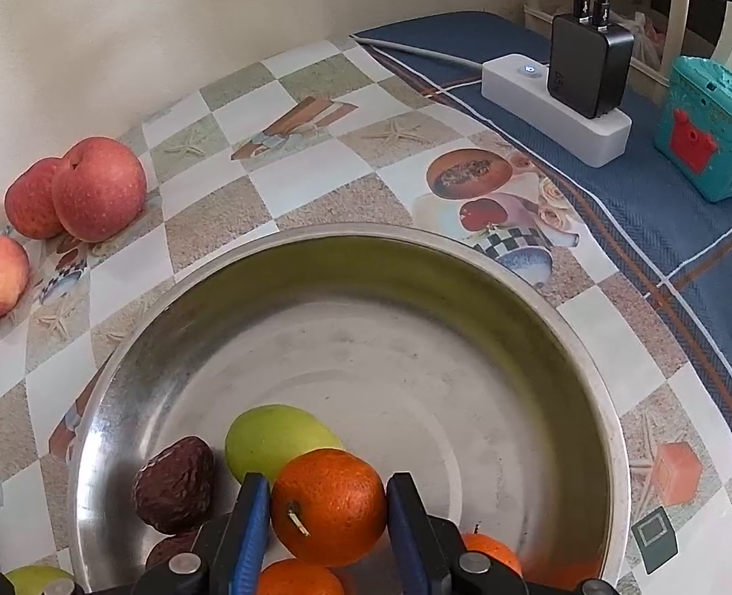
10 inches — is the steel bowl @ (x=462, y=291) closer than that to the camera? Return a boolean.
true
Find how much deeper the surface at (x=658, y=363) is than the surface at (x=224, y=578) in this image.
about 4.2 inches
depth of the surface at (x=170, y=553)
about 5.1 inches
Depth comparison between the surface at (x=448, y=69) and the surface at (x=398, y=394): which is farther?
the surface at (x=448, y=69)
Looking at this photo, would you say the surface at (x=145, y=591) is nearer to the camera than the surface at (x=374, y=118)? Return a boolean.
true
